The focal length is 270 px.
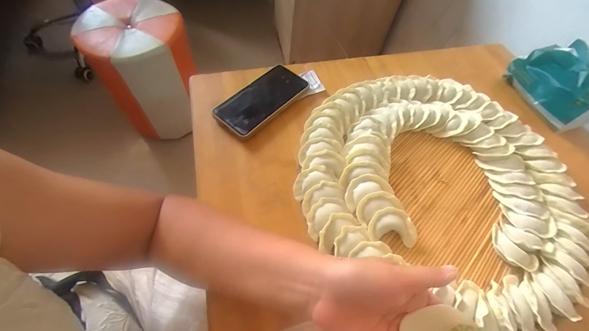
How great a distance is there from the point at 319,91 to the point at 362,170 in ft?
0.600

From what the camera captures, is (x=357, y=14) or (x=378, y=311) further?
(x=357, y=14)

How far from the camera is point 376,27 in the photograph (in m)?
1.142

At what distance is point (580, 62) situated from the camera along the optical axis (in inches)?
17.79

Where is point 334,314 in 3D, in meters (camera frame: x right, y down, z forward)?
(0.032, 0.118, 0.212)

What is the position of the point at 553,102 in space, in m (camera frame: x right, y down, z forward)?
(0.445, -0.109, 0.463)

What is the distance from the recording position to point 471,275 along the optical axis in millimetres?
330

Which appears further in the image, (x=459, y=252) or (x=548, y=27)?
(x=548, y=27)

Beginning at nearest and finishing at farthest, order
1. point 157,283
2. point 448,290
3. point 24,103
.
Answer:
1. point 448,290
2. point 157,283
3. point 24,103

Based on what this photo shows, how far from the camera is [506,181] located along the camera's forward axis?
38.5 cm

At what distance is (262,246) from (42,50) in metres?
1.745

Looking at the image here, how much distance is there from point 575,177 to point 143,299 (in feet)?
2.268

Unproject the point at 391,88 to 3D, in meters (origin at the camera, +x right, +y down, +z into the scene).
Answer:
(0.165, -0.132, 0.459)

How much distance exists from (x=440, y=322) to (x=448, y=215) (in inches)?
7.03

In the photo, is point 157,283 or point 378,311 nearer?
point 378,311

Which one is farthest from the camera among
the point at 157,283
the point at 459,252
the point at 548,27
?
the point at 548,27

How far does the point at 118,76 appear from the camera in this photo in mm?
814

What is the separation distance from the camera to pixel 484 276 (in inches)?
13.00

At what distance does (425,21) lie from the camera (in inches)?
43.85

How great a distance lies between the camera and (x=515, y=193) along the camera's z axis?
0.373 meters

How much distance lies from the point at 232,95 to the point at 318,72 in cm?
16.7

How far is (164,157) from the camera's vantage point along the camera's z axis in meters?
1.164

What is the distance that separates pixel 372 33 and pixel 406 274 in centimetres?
117.7
